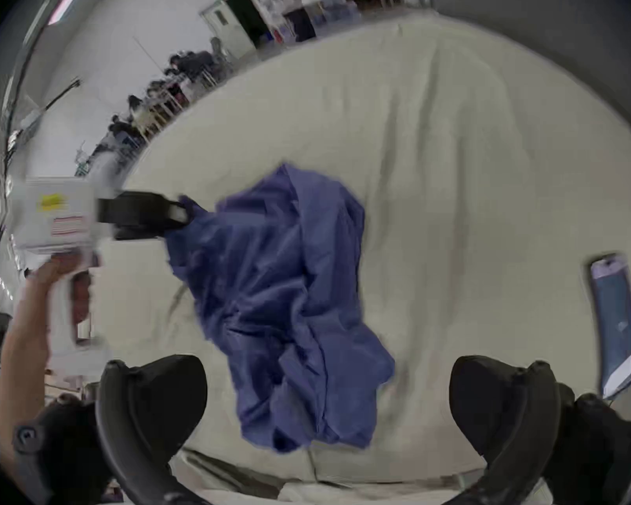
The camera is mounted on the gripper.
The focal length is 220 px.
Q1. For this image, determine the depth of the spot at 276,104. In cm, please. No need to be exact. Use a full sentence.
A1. The spot at 276,104 is at a depth of 47 centimetres.

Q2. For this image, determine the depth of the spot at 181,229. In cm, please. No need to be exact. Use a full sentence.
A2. The spot at 181,229 is at a depth of 25 centimetres.

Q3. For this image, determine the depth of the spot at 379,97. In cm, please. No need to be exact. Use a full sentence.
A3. The spot at 379,97 is at a depth of 33 centimetres.

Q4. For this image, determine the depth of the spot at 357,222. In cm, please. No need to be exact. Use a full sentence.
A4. The spot at 357,222 is at a depth of 23 centimetres.

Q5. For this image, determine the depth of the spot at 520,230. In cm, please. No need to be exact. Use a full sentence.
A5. The spot at 520,230 is at a depth of 15 centimetres.

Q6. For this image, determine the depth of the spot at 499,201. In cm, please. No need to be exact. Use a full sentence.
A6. The spot at 499,201 is at a depth of 18 centimetres.

